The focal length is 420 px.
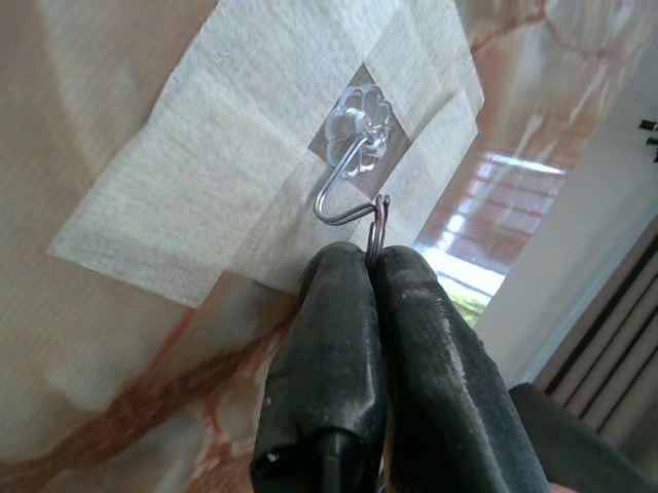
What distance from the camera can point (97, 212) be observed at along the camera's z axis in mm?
70

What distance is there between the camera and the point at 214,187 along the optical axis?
3.24 inches

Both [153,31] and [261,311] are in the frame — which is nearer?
[153,31]

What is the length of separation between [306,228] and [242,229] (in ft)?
0.067

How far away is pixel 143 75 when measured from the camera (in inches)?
2.67

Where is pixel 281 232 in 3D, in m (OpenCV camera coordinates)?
(-0.011, -0.002, 0.101)

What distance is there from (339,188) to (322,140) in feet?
0.052

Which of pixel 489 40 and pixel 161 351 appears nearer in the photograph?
pixel 161 351

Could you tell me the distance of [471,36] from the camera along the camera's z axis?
0.122m

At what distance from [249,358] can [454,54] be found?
4.17 inches

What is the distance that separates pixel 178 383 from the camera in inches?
3.82

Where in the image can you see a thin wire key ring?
(377, 229)

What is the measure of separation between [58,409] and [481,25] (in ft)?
0.480

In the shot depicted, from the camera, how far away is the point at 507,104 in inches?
6.39

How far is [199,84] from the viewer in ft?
0.239

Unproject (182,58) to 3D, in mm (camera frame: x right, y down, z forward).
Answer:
(-24, -31, 70)

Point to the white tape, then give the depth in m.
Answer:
[196,154], 0.077 m

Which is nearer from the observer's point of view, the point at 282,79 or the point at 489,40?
the point at 282,79

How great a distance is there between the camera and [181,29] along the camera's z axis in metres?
0.068
